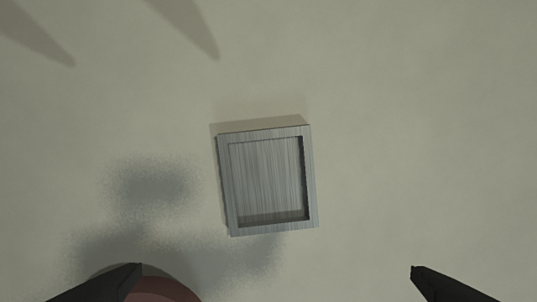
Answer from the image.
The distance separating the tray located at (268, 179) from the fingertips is 5.5 inches.
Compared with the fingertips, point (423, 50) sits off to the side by 5.0 inches to the right.
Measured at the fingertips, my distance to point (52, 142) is 9.2 inches.
